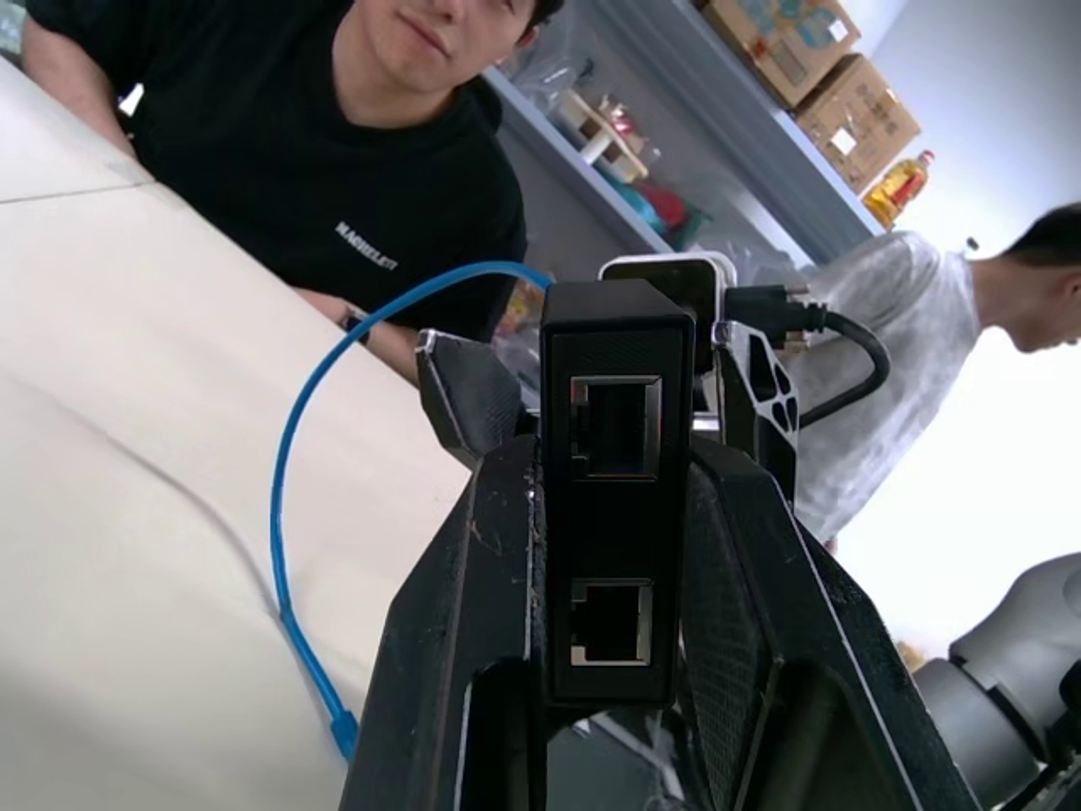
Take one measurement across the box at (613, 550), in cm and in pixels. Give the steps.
Physical span ≈ 6.5 cm
Edges: (611, 705), (618, 281)
Span in the image = √((618 − 611)² + (705 − 281)²) = 424 px
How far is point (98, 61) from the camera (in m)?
0.68
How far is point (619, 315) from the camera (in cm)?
9.0
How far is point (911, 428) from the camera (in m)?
1.16
